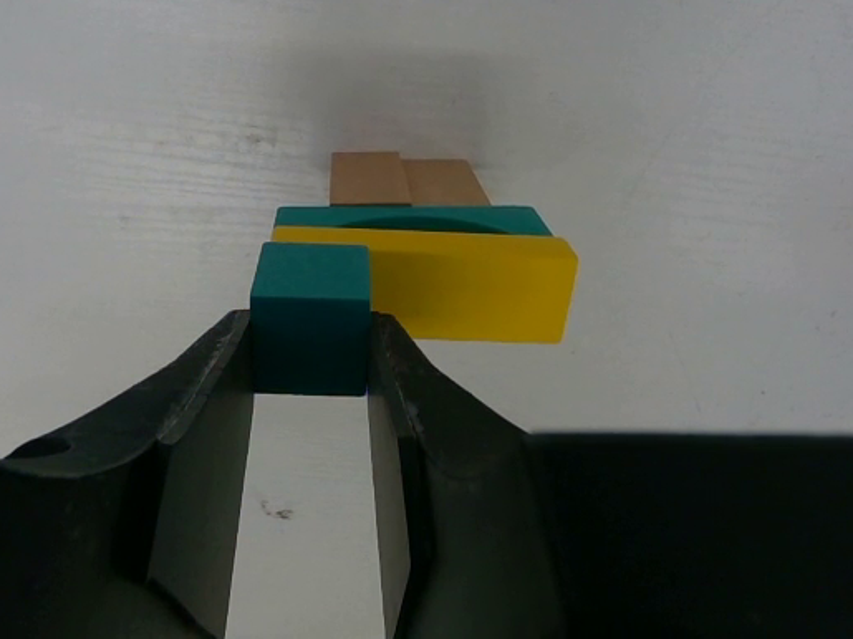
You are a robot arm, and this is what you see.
Prompt: A list of the two items meant to run from left to right was accidentally written right to left. Which item heads that mistaken list, the yellow block near column 459, row 287 or the teal cube near column 312, row 292?
Response: The yellow block

Prompt: If this photo were flipped vertically, which side of the teal cube near column 312, row 292 would the yellow block near column 459, row 287 appear on, left or right?
Response: Right

